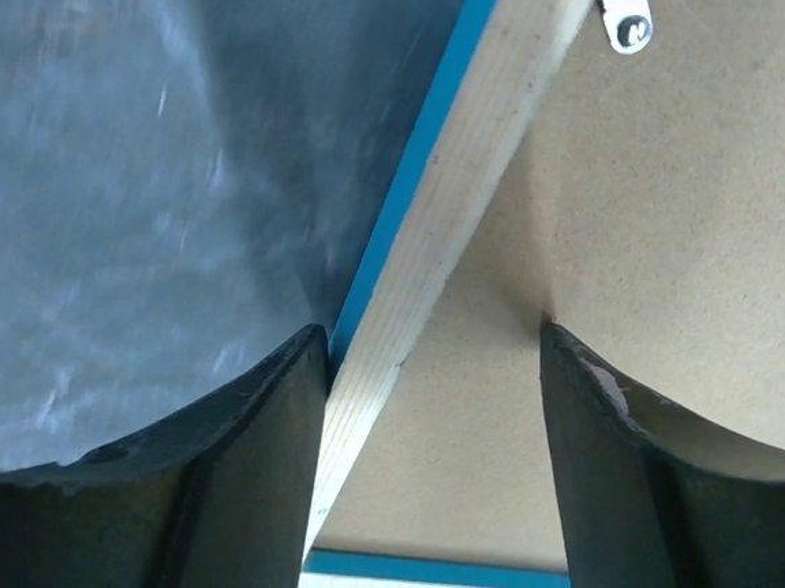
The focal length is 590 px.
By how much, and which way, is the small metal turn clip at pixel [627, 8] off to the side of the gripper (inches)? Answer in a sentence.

The sideways correction needed to align the end effector with the small metal turn clip at pixel [627, 8] is 1.5 inches right.

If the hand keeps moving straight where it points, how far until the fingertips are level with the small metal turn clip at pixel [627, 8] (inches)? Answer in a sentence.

The approach-axis offset between the TCP and the small metal turn clip at pixel [627, 8] is 1.1 inches.

